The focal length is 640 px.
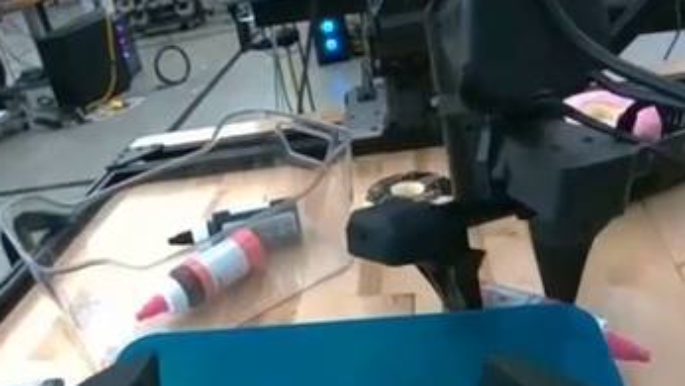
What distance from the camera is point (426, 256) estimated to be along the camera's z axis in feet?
1.157

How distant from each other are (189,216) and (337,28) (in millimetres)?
527

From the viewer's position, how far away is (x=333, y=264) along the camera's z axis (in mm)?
535

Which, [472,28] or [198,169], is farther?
[198,169]

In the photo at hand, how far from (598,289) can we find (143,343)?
305 mm

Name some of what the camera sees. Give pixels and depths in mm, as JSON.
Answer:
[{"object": "bin", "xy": [222, 357], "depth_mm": 359}]

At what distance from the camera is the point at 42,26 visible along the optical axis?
4.338 meters

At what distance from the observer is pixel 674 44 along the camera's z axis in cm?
87.6

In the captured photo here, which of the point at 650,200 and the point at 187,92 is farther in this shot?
the point at 187,92

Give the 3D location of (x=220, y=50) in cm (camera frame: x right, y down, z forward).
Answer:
(-101.6, -116.3, 533.8)

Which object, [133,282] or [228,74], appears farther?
[228,74]

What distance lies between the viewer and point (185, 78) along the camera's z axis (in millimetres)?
4869

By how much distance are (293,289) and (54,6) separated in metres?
5.097

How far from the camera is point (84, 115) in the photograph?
438.3 centimetres

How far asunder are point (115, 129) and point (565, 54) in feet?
13.444

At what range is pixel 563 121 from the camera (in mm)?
345

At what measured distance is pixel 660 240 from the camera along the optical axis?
0.496 meters

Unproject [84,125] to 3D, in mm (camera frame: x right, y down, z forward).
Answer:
(-1756, -460, 4241)
